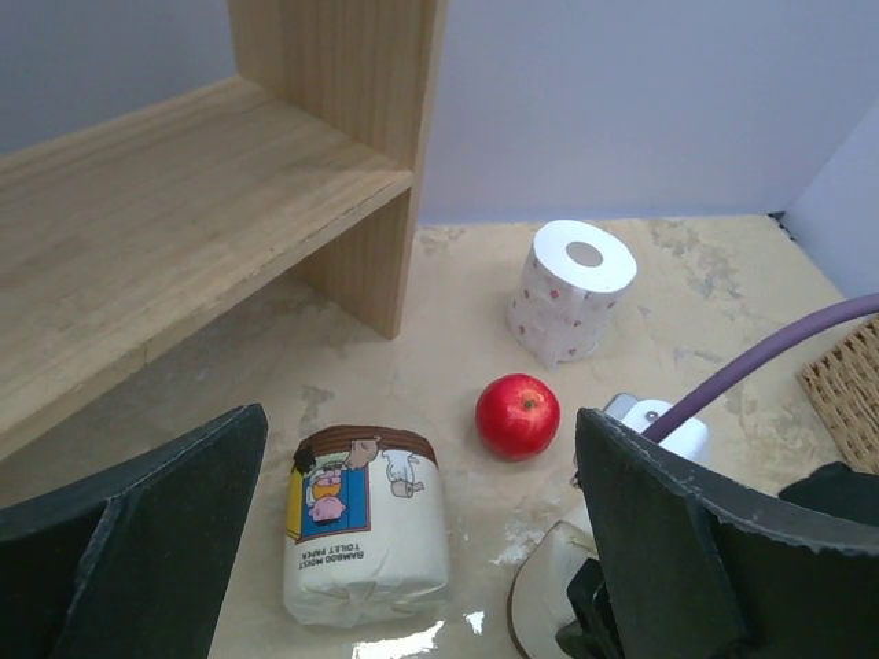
If the camera moved only as far as the bare white roll @ (563,302) is away, would it still fall short of the cream-wrapped roll @ (367,548)?
1: no
2: yes
1

If the arm swaps the places of the red apple and the cream-wrapped roll @ (367,548), which way does the cream-wrapped roll @ (367,548) travel in the image, right or left?
1: left
2: right
2

Suppose a hand presses on the camera-view left side of the red apple and shoves it sideways; will the red apple go toward the gripper or away from the gripper?
1: toward the gripper
2: away from the gripper
2

Trimming the picture strip by strip from its top, does the red apple survive longer than the cream-wrapped roll @ (367,548)?
1: yes
2: no
2

Which of the bare white roll @ (563,302) or the cream-wrapped roll @ (367,548) could the wrist camera touch with a longer straight move?
1: the bare white roll
2: the cream-wrapped roll
1

Looking from the camera, should the label 'the cream-wrapped roll @ (367,548) is on the right of the bare white roll @ (563,302)' be rejected?
1: yes
2: no
1

